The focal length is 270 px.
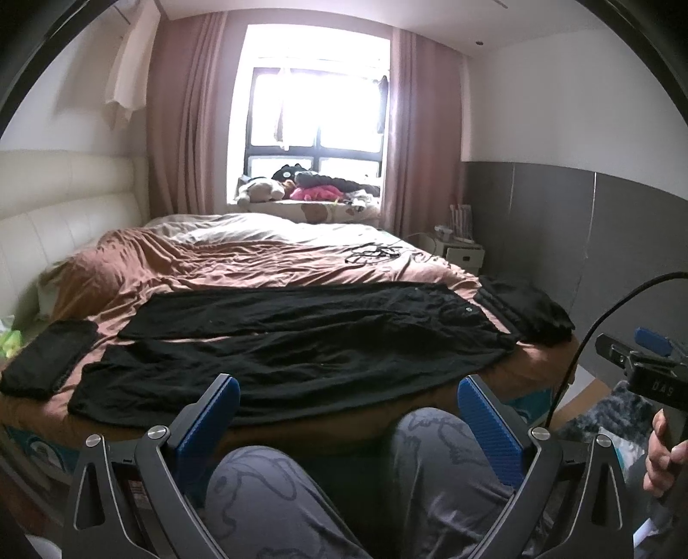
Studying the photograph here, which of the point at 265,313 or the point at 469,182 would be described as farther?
the point at 469,182

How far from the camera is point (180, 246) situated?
1052mm

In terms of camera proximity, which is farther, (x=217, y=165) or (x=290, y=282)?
(x=217, y=165)

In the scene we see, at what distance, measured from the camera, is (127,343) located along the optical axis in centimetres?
45.4

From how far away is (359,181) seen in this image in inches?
79.96

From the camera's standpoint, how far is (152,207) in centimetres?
142.6

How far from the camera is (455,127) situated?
1.710m

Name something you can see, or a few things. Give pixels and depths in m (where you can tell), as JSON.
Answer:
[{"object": "flat dark folded cloth", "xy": [47, 360]}, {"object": "black cable", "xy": [594, 327]}, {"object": "long black fabric pants", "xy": [300, 339], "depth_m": 0.503}, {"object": "rumpled brown bedsheet", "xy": [241, 262], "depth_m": 1.016}]

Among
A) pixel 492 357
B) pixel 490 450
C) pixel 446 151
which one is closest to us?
pixel 490 450

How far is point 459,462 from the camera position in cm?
20.8

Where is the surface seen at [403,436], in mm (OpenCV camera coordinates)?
(66, 160, 268)

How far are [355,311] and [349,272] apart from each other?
1.086ft

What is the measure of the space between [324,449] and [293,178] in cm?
224.9

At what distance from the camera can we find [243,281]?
0.810 meters

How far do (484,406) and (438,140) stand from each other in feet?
7.166

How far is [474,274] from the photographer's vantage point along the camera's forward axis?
184.8 cm

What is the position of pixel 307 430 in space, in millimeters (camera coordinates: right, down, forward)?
(-52, 180, 321)

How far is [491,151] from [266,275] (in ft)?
6.269
